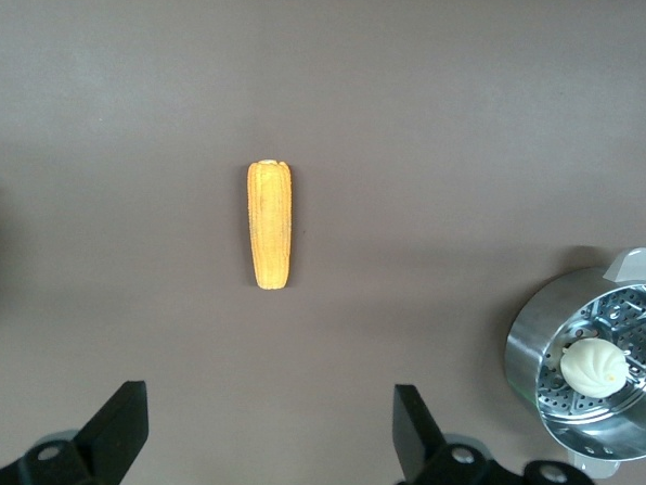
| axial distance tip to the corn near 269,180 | 32.6 cm. |
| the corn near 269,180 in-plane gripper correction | Left by 2.3 cm, up by 9.2 cm. |
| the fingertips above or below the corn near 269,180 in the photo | Below. |
